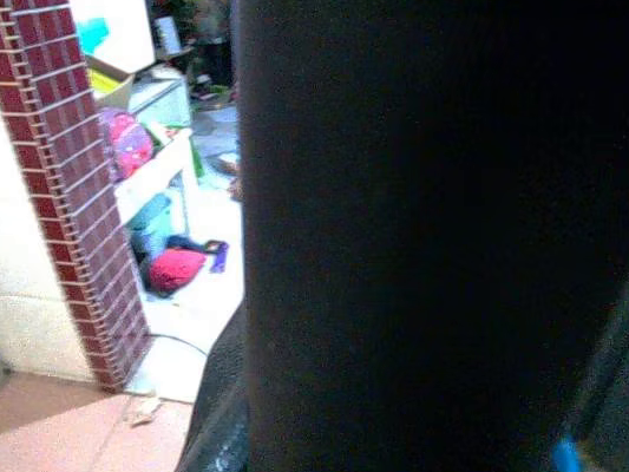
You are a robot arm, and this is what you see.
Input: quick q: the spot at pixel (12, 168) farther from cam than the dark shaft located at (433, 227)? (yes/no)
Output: yes
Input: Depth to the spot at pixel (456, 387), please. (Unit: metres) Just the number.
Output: 0.071
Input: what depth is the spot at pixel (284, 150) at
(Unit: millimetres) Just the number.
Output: 64
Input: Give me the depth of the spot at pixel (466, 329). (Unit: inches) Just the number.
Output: 2.7
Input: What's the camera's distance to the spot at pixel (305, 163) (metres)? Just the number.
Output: 0.064
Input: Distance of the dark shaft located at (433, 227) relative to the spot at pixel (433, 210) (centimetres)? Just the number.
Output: 0.2
